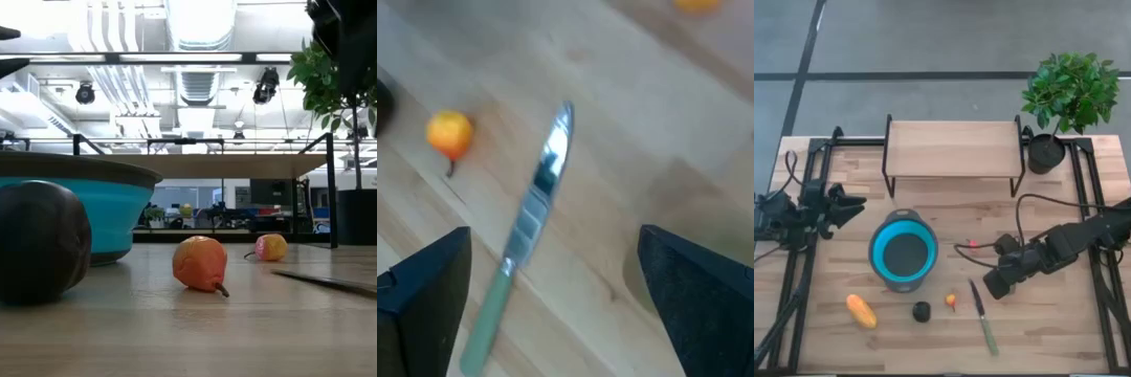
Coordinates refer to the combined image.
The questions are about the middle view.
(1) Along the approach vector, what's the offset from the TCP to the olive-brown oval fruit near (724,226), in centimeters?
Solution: 7.4 centimeters.
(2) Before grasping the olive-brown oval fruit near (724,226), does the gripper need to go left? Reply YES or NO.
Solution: NO.
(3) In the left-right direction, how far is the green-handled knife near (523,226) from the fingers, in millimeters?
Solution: Left 16 millimeters.
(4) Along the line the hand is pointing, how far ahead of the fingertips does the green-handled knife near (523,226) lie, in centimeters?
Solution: 12.0 centimeters.
